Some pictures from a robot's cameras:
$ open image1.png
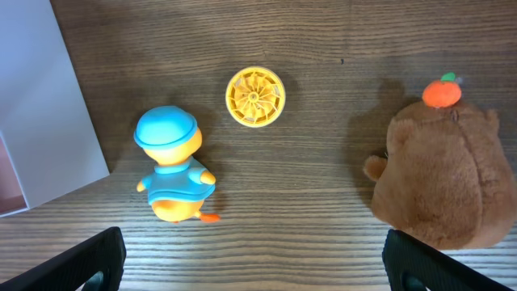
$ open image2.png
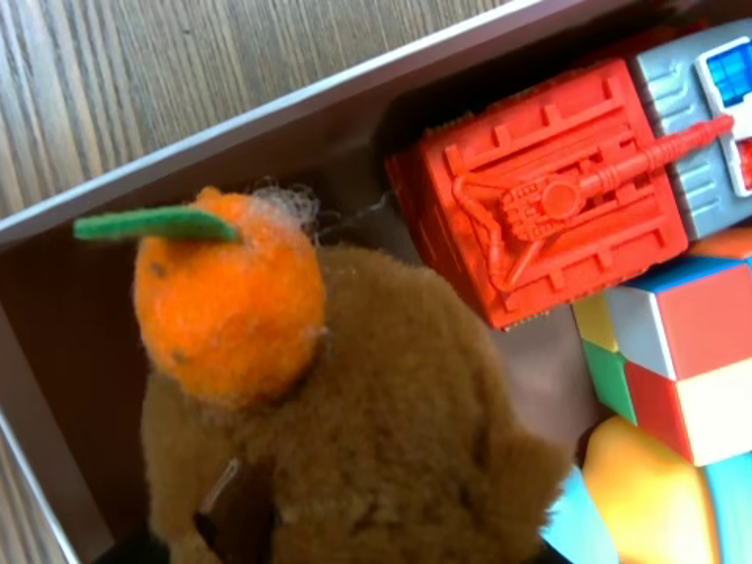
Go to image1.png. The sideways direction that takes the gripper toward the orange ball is right.
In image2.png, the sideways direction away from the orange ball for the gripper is right.
